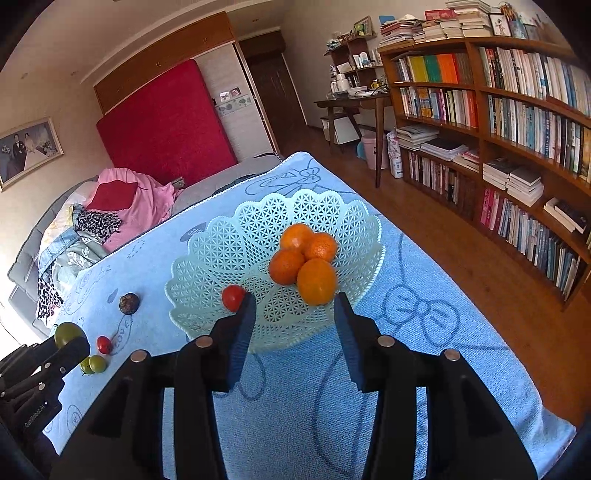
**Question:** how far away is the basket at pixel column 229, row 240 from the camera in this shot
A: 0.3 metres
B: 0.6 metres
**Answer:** A: 0.3 metres

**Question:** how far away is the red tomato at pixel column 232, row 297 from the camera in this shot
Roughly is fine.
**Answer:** 0.2 metres

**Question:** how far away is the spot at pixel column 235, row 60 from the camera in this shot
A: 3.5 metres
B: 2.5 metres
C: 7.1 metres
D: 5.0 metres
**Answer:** B: 2.5 metres

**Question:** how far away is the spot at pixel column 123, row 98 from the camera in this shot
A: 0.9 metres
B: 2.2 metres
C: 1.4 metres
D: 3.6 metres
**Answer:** B: 2.2 metres

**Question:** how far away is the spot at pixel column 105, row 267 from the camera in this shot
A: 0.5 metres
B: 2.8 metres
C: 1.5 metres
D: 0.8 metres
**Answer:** A: 0.5 metres

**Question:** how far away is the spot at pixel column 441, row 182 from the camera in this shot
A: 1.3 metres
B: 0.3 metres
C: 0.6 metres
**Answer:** A: 1.3 metres

